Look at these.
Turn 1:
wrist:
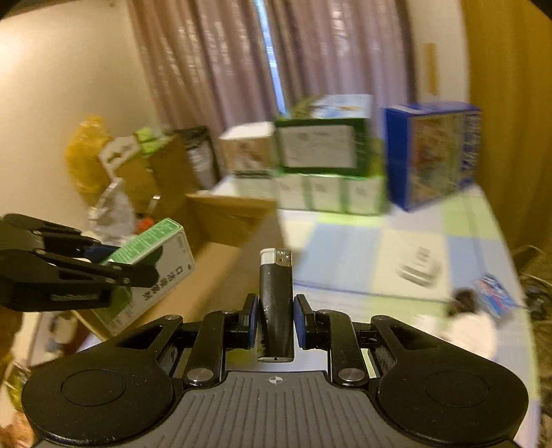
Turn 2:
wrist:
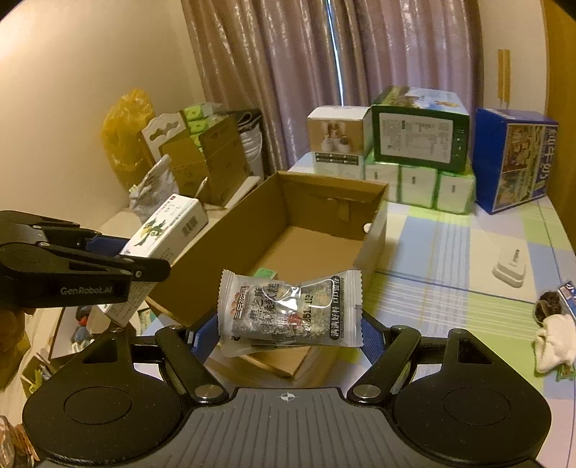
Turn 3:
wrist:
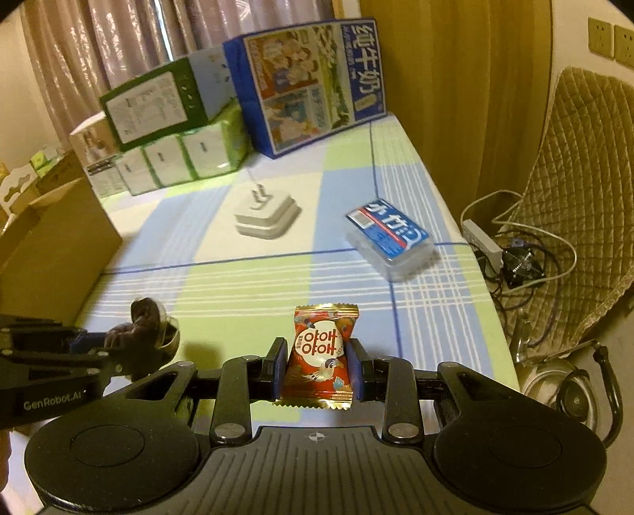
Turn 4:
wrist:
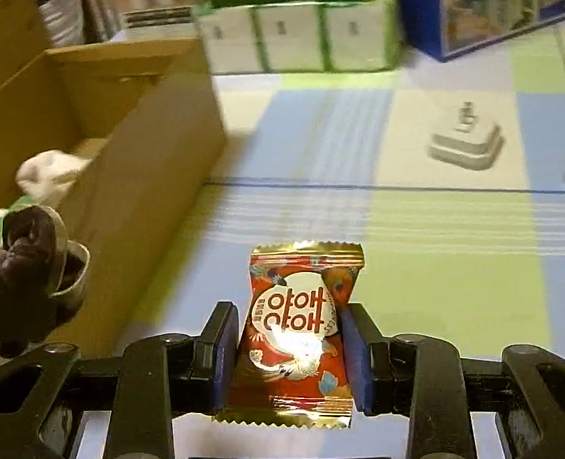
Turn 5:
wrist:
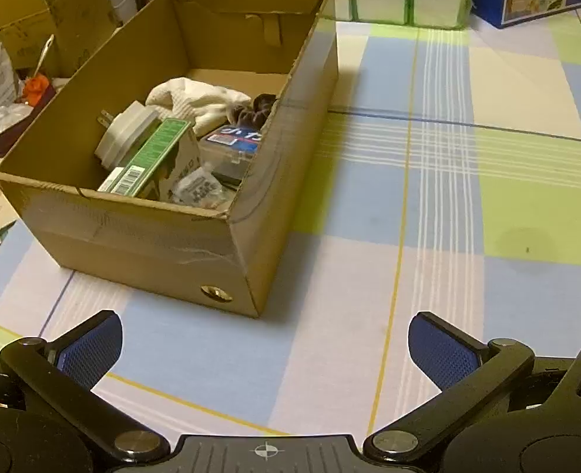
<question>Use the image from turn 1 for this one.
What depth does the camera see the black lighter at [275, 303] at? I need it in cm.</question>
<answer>Maybe 13.8 cm.</answer>
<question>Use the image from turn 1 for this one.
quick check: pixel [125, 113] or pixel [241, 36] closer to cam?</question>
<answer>Looks like pixel [241, 36].</answer>
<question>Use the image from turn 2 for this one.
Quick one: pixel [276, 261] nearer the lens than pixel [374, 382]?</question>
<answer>no</answer>
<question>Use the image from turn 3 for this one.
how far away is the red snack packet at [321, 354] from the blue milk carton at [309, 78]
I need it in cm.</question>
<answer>About 47.0 cm, straight-line.</answer>
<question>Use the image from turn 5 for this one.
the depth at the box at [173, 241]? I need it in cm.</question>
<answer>Close to 28.1 cm.</answer>
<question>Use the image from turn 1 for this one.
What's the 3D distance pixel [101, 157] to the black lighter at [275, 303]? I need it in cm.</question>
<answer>Around 157.2 cm, point to point.</answer>
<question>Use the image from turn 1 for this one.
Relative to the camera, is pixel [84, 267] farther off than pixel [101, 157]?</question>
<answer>no</answer>
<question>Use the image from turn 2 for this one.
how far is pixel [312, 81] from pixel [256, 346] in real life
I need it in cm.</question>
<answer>Just about 165.8 cm.</answer>
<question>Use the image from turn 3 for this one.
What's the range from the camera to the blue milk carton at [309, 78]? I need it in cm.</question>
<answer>Around 42.6 cm.</answer>
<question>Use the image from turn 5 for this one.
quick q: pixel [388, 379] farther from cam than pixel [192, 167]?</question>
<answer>no</answer>
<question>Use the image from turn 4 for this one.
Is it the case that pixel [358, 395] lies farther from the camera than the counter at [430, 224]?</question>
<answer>no</answer>
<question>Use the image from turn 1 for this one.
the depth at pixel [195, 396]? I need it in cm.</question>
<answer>Pixel [195, 396] sits about 4.9 cm away.</answer>
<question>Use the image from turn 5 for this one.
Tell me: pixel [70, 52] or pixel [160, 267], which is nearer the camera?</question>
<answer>Going with pixel [160, 267].</answer>
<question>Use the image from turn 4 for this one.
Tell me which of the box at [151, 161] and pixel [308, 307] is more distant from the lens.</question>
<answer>The box at [151, 161] is the more distant one.</answer>
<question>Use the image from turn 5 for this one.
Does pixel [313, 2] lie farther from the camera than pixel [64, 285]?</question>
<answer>yes</answer>
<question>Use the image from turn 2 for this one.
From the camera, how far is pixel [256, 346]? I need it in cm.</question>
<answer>Close to 12.7 cm.</answer>
